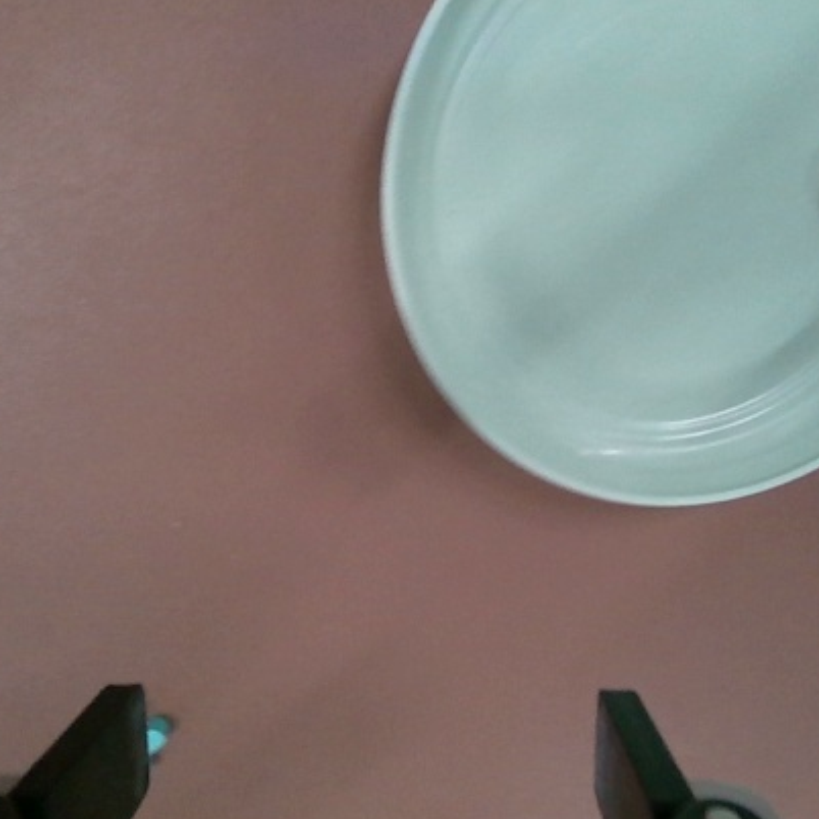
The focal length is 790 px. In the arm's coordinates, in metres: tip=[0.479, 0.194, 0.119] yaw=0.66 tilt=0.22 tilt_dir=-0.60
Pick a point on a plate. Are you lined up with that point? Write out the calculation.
Plate: pixel (640, 296)
Spot straight below the gripper: (371, 477)
Error right in the image ≈ 0.093 m
Error up in the image ≈ 0.063 m
Image right, in the arm's axes = (cos(yaw), sin(yaw)) = (cos(0.66), sin(0.66)) = (0.790, 0.613)
Image up, in the arm's axes = (-sin(yaw), cos(yaw)) = (-0.613, 0.790)
Move = error right × image right + error up × image up = 0.093 × (0.790, 0.613) + 0.063 × (-0.613, 0.790) = (0.035, 0.107) m
Goal = tip + move = (0.479, 0.194) + (0.035, 0.107) = (0.514, 0.301) m
Distance to move = √(0.035² + 0.107²) = 0.113 m
Lined up (within 0.02 m)? 0.113 ≥ 0.02, so no
